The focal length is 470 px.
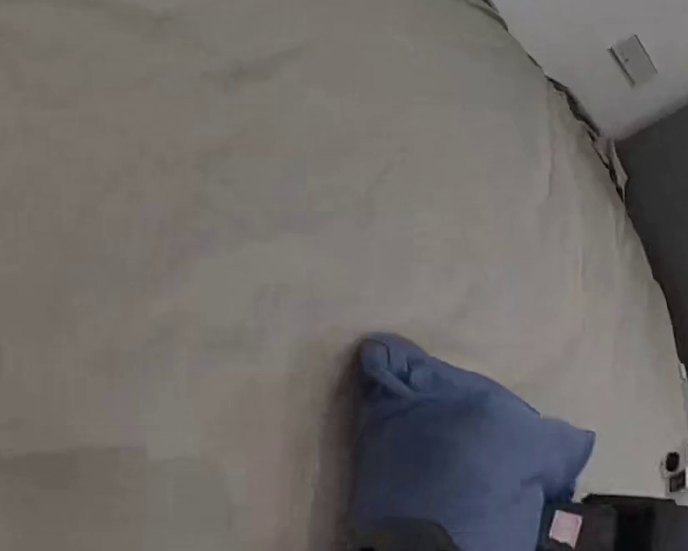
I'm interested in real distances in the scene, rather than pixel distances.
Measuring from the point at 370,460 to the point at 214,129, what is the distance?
184 millimetres

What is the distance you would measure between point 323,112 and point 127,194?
16.9 centimetres

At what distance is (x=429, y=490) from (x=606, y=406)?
0.375m

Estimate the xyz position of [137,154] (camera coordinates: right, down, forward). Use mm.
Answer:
(-95, -56, 203)

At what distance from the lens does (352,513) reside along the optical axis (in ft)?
0.628

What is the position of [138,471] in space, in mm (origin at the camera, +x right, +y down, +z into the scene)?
(-73, 64, 145)

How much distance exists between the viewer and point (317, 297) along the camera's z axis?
0.789 ft

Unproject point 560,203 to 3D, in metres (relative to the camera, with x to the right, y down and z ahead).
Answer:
(0.321, -0.114, 0.658)

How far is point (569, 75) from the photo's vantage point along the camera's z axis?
1.262 m

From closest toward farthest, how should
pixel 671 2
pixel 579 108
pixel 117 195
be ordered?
pixel 117 195, pixel 671 2, pixel 579 108

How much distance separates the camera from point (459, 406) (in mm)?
207

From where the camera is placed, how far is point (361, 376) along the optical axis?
23.5 centimetres

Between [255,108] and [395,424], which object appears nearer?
[395,424]

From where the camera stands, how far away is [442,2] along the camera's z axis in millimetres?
744

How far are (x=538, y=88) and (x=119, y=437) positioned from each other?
112.1 centimetres

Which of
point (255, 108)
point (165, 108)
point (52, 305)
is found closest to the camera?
point (52, 305)

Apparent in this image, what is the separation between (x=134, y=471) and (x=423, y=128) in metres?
0.372

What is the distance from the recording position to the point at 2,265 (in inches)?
5.62

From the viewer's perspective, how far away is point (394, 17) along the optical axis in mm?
521

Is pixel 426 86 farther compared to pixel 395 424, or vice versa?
pixel 426 86

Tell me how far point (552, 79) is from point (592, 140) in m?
0.246

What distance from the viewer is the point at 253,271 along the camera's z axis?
0.219 metres

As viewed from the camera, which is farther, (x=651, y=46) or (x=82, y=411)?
(x=651, y=46)
